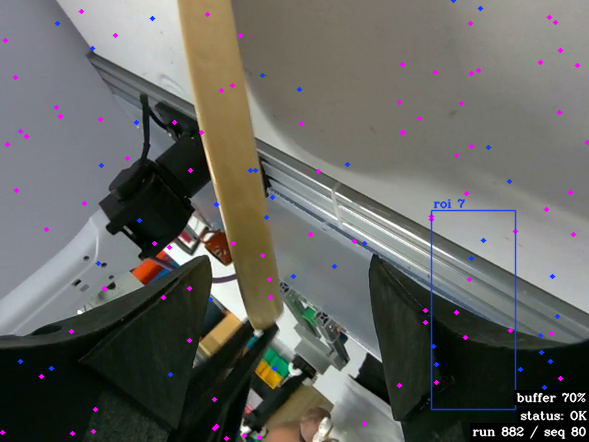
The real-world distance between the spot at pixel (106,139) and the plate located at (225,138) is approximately 635 millimetres.
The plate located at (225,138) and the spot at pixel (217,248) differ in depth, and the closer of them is the plate located at (225,138).
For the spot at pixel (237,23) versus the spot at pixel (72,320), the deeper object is the spot at pixel (237,23).
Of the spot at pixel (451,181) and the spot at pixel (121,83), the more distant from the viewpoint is the spot at pixel (121,83).
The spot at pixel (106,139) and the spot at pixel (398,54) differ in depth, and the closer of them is the spot at pixel (398,54).
